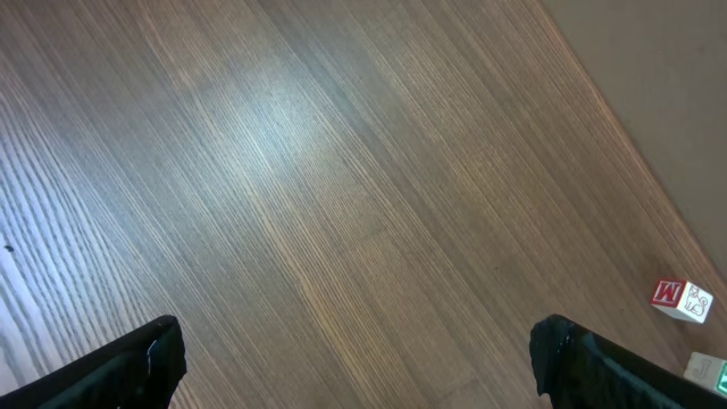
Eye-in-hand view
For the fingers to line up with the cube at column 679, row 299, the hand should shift 30 cm to the right.
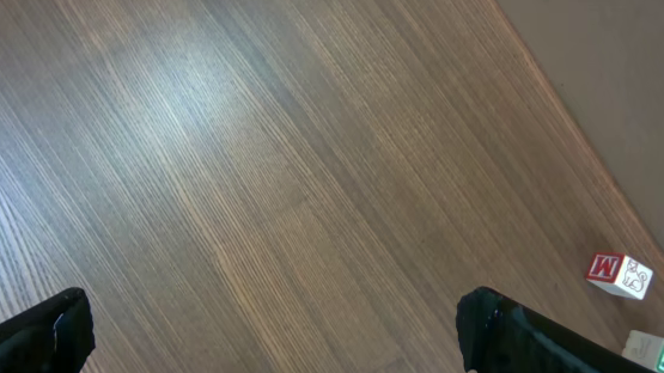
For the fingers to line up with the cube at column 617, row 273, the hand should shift 31 cm to the right.
